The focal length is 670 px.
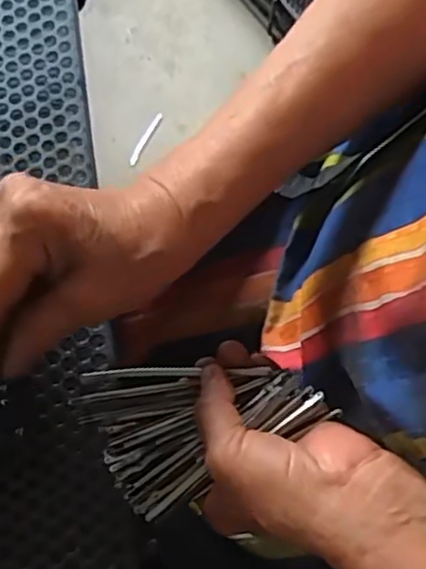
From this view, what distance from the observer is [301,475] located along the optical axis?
0.30 m

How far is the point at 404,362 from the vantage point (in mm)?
311

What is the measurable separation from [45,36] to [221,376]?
0.27 metres

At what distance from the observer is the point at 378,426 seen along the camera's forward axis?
324 mm

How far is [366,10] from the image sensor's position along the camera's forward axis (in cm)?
33.7

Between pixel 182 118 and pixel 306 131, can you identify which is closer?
pixel 306 131

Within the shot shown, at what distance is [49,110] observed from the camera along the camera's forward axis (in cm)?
44.2

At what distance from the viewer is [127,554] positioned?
34.6 centimetres

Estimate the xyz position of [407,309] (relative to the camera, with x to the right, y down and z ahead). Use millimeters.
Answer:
(85, 12, 300)

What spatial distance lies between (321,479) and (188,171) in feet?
0.52

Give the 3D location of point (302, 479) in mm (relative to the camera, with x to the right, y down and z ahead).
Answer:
(41, 89, 296)

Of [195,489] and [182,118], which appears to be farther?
[182,118]

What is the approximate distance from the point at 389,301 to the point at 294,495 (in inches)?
3.91

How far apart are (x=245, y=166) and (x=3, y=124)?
0.19 metres

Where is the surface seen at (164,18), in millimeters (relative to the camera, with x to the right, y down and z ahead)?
(-87, -453, 1233)

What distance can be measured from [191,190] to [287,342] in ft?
0.51

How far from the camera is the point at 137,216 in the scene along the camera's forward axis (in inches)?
12.28

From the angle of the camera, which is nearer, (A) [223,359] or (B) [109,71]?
(A) [223,359]

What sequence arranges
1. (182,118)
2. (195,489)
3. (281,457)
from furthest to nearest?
(182,118) → (195,489) → (281,457)

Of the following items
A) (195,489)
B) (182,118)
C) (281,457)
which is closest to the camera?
(281,457)

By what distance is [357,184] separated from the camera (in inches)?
16.19

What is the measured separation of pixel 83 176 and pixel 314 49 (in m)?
0.17

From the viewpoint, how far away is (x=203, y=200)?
325mm
